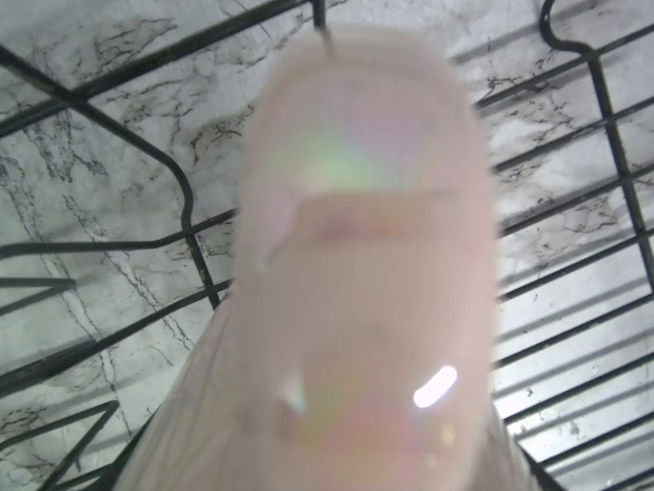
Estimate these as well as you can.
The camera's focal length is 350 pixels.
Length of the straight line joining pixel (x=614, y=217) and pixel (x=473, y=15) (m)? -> 0.109 m.
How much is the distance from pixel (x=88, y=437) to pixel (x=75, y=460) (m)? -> 0.014 m.
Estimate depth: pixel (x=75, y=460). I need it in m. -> 0.167 m.
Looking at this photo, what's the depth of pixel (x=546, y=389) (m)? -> 0.175 m.
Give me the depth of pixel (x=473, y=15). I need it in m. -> 0.154 m.
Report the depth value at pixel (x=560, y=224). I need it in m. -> 0.166 m.
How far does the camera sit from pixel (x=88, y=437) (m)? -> 0.166 m.
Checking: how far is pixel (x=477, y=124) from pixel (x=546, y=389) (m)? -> 0.127 m.
